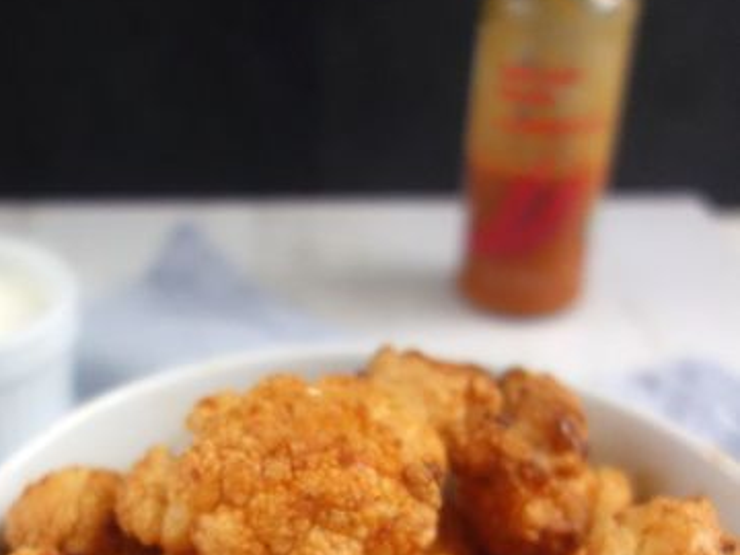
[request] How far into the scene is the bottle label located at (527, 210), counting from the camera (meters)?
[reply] That's 0.607m.
